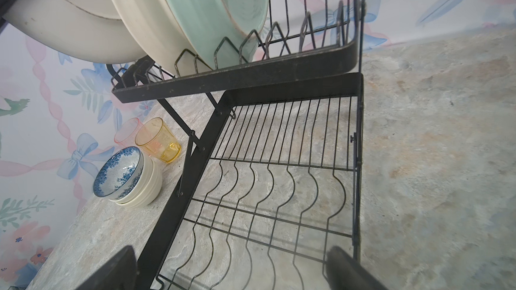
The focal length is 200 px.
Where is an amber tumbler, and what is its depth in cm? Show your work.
Pixel: (159, 140)
Edges: (143, 124), (171, 162)
Size in the image = √((171 − 143)² + (162 − 124)²) = 47 px
Actual size ≈ 11.3 cm
Depth = focal length × actual size ÷ size in the image = 200 × 11.3 ÷ 47 = 48.1 cm
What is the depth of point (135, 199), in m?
0.41
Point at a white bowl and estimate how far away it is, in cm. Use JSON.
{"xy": [146, 187], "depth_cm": 41.4}
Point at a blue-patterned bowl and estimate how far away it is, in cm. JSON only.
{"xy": [118, 171], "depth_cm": 45.9}
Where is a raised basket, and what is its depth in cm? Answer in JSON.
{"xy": [239, 78], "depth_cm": 16.0}
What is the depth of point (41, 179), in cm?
56.1
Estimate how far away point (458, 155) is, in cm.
26.7
